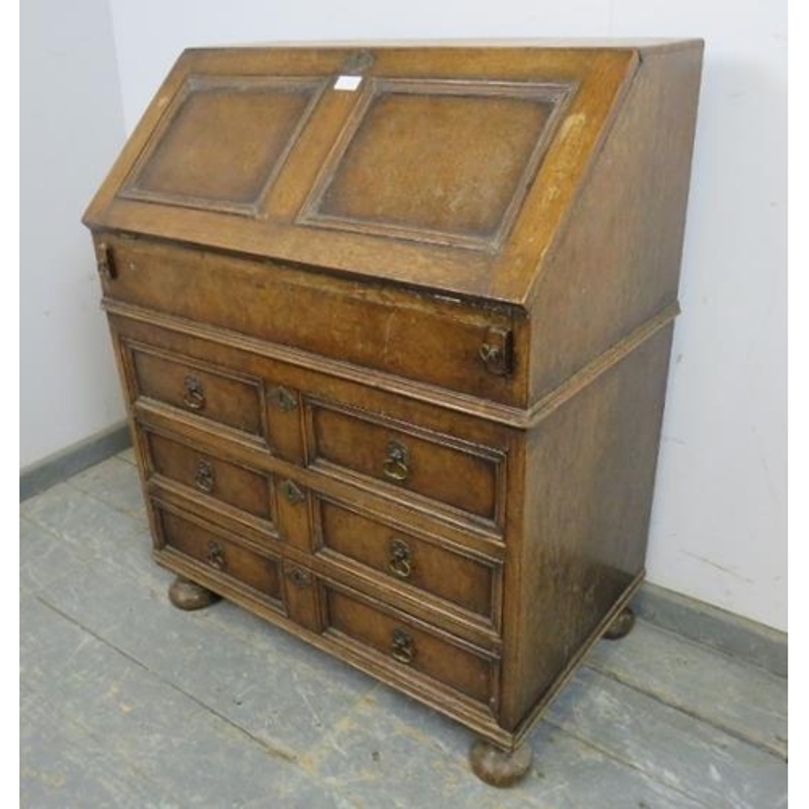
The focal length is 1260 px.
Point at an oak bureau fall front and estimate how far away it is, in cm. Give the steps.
Position in the image: (408, 345)
Endpoints: (382, 47), (486, 779)
Apparent span = sqrt((486 - 382)^2 + (779 - 47)^2) = 739 px
Actual span: about 109.0 cm
Depth = focal length * actual span / apparent span = 1260 * 109.0 / 739 = 185.8 cm
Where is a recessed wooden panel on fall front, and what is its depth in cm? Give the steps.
Position in the image: (437, 160)
Endpoints: (304, 206), (557, 115)
Apparent span = sqrt((557 - 304)^2 + (206 - 115)^2) = 269 px
Actual span: about 37.2 cm
Depth = focal length * actual span / apparent span = 1260 * 37.2 / 269 = 174.2 cm
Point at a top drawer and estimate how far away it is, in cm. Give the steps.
Position in the image: (326, 314)
Endpoints: (109, 262), (523, 363)
Apparent span = sqrt((523 - 109)^2 + (363 - 262)^2) = 426 px
Actual span: about 60.6 cm
Depth = focal length * actual span / apparent span = 1260 * 60.6 / 426 = 179.2 cm
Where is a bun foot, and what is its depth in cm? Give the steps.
Position in the image: (500, 762)
Endpoints: (470, 761), (529, 766)
Apparent span = sqrt((529 - 470)^2 + (766 - 761)^2) = 59 px
Actual span: about 9.3 cm
Depth = focal length * actual span / apparent span = 1260 * 9.3 / 59 = 198.6 cm
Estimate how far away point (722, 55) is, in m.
1.896
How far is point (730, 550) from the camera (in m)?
2.155
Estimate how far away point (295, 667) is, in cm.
220.3
